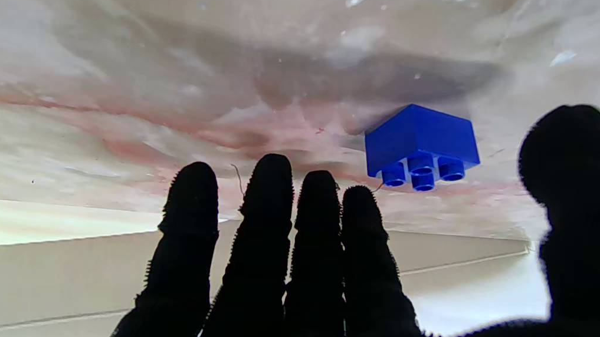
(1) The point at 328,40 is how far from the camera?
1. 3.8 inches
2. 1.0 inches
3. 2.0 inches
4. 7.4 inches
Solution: 1
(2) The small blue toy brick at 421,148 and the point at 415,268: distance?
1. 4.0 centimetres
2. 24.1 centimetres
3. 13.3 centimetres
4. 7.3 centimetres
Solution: 2
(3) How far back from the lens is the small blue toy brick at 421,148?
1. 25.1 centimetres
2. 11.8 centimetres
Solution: 2
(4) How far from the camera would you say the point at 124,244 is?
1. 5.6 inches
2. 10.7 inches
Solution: 2
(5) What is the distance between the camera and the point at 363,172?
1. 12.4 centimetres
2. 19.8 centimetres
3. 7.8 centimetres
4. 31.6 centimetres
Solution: 2
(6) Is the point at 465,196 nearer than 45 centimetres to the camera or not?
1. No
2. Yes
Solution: 2
